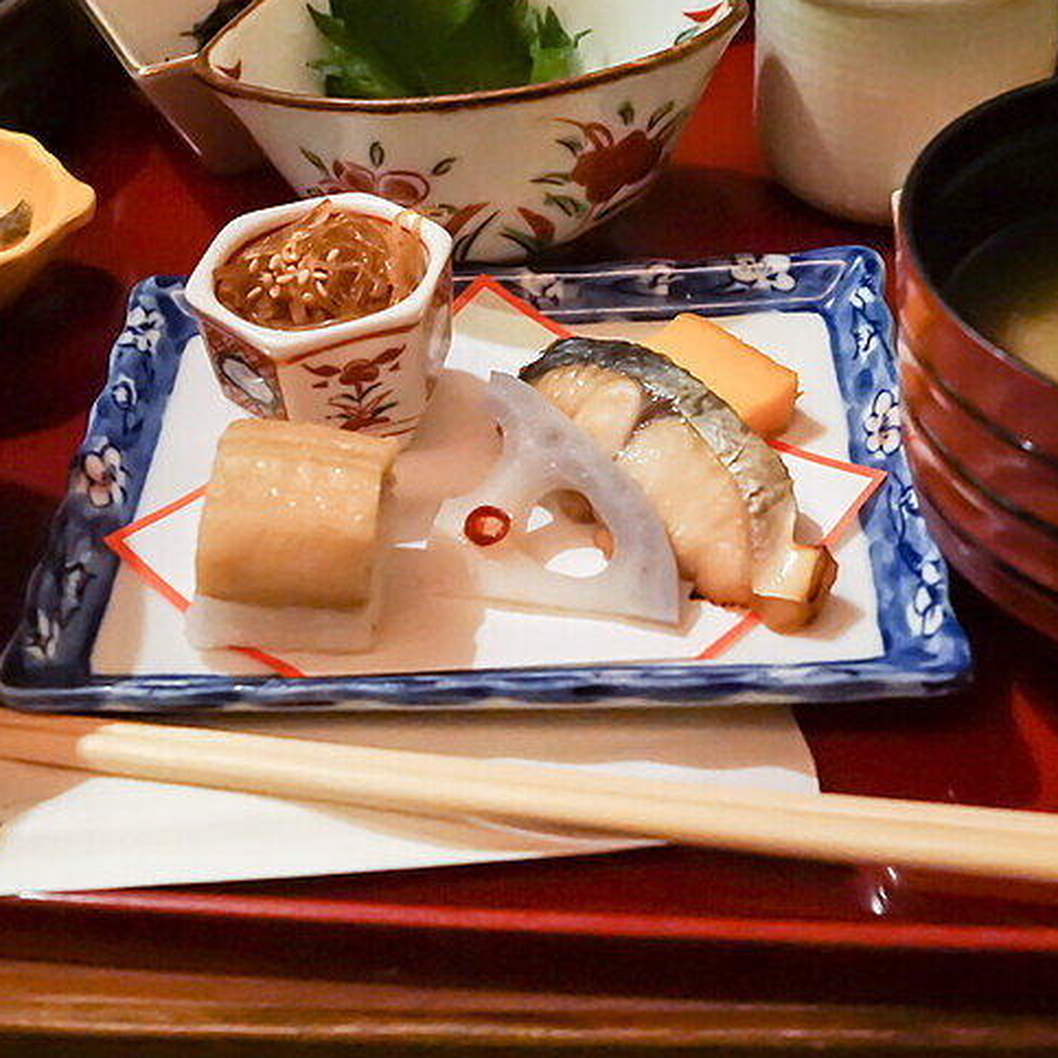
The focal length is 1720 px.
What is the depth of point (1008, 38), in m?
0.328
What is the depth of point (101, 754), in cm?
24.5
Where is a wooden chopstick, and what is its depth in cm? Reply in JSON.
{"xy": [829, 829], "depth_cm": 22.3}
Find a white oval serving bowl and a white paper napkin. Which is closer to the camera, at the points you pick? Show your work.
White oval serving bowl: pixel (511, 132), depth: about 32.9 cm
White paper napkin: pixel (288, 837), depth: about 23.7 cm
Comparison: 23.7 < 32.9
Closer to the camera: white paper napkin
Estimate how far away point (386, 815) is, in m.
0.239
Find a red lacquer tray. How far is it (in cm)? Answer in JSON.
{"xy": [507, 921], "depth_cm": 22.4}
